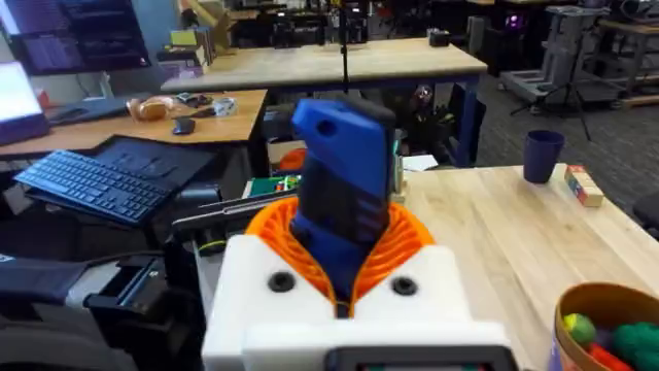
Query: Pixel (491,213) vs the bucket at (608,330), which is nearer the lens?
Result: The bucket at (608,330).
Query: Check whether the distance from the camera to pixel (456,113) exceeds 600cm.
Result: No.
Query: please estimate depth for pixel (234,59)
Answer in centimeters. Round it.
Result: 271cm.
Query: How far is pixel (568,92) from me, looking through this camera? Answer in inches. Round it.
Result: 140in.
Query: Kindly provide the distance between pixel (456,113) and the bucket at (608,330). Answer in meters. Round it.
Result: 2.40m.
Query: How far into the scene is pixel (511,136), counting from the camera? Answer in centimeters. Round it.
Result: 313cm.
